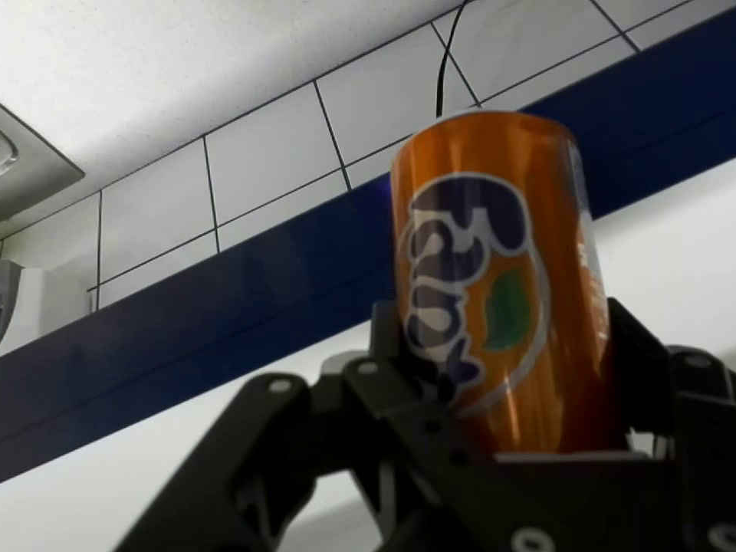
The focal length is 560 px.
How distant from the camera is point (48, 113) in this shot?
82.8cm

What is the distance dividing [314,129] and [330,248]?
0.610 metres

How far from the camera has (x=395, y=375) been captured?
0.120 meters

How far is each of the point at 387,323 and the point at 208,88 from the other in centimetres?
80.8

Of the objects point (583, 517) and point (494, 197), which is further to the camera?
point (494, 197)

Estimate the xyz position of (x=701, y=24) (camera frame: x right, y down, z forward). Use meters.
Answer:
(0.154, -0.116, 0.250)

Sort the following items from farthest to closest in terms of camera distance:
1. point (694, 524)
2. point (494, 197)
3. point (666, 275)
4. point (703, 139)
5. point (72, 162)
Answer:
point (72, 162)
point (666, 275)
point (703, 139)
point (494, 197)
point (694, 524)

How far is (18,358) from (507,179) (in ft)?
0.927

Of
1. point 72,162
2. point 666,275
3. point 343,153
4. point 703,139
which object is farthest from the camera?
point 72,162

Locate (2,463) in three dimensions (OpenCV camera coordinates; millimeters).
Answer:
(-172, 88, 273)

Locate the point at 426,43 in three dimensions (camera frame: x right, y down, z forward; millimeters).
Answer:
(88, -350, 835)

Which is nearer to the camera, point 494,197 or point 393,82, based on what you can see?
point 494,197

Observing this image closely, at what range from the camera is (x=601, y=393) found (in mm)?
128

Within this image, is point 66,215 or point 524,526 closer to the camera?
point 524,526

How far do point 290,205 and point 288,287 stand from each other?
0.535 m

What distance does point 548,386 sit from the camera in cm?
12.4

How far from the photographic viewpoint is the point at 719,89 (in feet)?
0.754

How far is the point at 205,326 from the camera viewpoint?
26.9cm

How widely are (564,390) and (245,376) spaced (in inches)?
6.19

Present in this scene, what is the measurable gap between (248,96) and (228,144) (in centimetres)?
8.1

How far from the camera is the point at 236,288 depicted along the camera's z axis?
0.899 feet

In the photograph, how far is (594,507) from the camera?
84mm

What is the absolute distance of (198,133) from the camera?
0.917 metres
